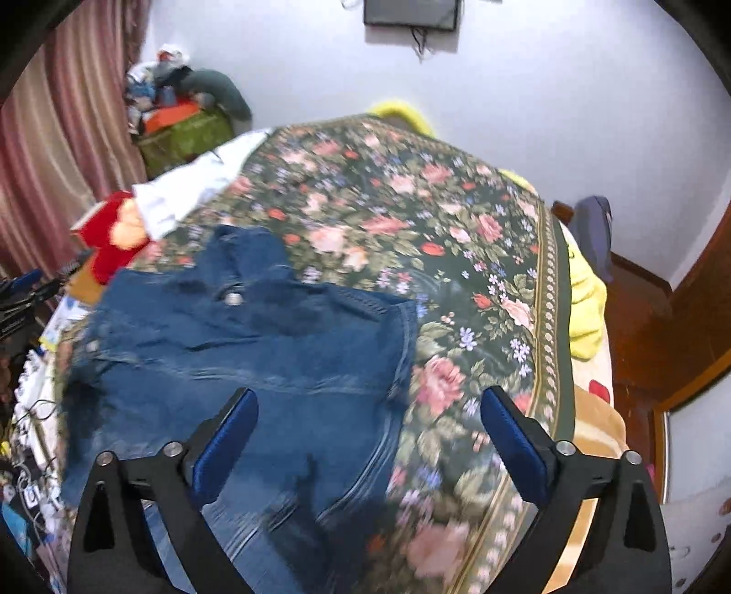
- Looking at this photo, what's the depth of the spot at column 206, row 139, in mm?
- 1176 mm or so.
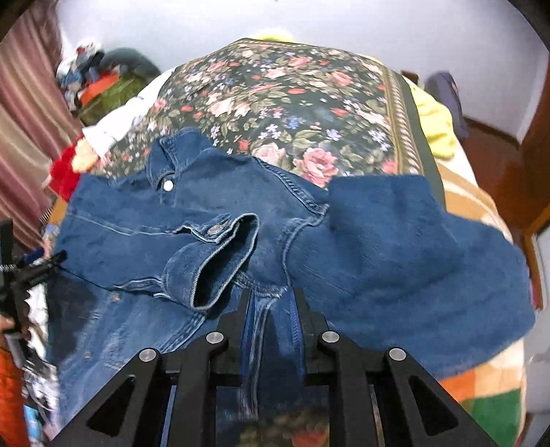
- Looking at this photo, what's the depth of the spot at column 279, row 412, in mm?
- 103 mm or so.
